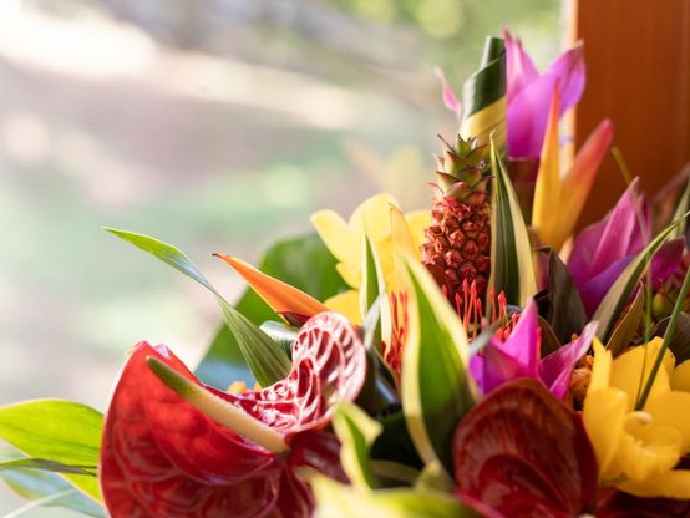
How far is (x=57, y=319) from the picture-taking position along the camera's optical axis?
95 cm

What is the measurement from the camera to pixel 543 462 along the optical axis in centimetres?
41

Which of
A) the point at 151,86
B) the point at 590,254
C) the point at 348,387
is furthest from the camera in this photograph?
the point at 151,86

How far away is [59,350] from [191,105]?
276 millimetres

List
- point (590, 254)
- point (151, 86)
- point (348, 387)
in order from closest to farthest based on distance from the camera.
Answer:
1. point (348, 387)
2. point (590, 254)
3. point (151, 86)

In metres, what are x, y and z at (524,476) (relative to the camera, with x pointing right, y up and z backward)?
(0.08, -0.09, -0.40)

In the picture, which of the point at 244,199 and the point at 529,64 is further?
the point at 244,199

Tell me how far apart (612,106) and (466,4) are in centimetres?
25

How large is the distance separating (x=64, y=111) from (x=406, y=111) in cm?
35

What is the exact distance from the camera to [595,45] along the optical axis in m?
0.81

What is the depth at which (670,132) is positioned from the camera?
2.77 feet

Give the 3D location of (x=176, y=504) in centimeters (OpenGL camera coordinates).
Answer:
(-7, -11, -43)

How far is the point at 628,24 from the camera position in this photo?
32.1 inches

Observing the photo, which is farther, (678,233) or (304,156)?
(304,156)

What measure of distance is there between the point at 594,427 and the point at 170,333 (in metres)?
0.67

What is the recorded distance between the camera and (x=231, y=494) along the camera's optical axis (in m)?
0.44

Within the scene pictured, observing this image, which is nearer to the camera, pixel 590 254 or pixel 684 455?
pixel 684 455

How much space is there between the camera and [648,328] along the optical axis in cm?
45

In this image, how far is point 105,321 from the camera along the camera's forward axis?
3.18 feet

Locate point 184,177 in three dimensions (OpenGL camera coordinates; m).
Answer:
(-0.16, 0.08, -0.97)

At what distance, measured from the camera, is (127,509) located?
0.41 metres

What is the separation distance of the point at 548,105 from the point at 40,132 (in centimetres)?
50

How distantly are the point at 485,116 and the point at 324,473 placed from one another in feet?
0.82
